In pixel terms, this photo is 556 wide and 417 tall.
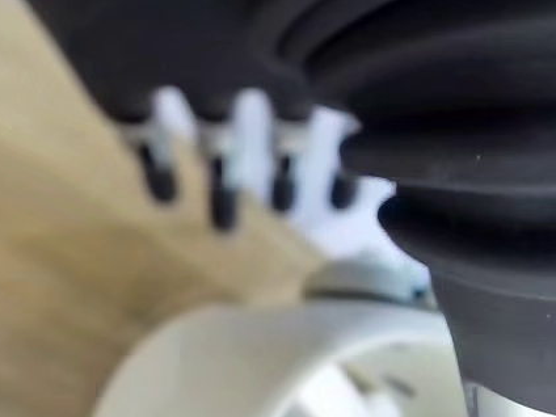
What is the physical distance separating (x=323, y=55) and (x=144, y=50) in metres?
0.037

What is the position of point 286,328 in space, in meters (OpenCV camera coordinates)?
(0.004, 0.050, 0.166)

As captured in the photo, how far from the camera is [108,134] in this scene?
0.262 meters

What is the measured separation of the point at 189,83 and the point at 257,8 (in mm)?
30

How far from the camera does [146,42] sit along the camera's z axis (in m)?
0.085

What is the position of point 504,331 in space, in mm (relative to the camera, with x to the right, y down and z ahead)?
(48, 26, 85)

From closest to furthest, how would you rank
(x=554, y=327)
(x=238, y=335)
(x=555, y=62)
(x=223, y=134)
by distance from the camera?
(x=555, y=62), (x=554, y=327), (x=223, y=134), (x=238, y=335)

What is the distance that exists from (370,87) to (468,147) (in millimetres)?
18

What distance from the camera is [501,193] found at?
0.206ft

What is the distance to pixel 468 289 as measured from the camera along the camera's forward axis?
0.085m

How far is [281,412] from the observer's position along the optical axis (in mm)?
134

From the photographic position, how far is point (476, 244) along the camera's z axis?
0.074m

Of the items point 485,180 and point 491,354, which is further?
point 491,354

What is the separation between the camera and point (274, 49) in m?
0.074

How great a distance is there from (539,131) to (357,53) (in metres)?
0.028

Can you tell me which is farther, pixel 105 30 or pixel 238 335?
pixel 238 335

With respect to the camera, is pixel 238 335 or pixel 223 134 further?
pixel 238 335

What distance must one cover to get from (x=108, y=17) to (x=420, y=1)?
0.173 ft

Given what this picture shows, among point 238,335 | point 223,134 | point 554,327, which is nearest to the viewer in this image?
point 554,327

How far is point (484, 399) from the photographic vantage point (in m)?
0.097

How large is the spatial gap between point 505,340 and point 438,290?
17 millimetres

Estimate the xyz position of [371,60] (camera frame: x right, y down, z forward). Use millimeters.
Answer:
(14, -22, 66)

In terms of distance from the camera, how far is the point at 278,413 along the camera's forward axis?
13.4 cm
